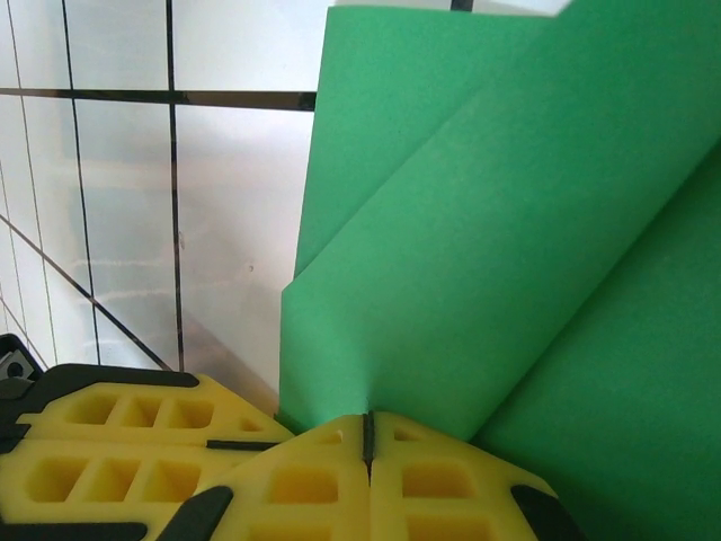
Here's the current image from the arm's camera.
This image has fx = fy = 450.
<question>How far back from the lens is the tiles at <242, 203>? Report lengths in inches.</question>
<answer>Its depth is about 4.6in.</answer>
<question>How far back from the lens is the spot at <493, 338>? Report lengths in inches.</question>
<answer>Its depth is about 2.6in.</answer>
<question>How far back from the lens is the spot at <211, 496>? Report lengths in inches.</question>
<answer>Its depth is about 2.4in.</answer>
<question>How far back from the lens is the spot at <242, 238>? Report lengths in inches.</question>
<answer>Its depth is about 4.8in.</answer>
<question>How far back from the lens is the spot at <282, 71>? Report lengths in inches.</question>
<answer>Its depth is about 3.9in.</answer>
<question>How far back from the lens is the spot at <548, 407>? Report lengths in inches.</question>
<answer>Its depth is about 2.6in.</answer>
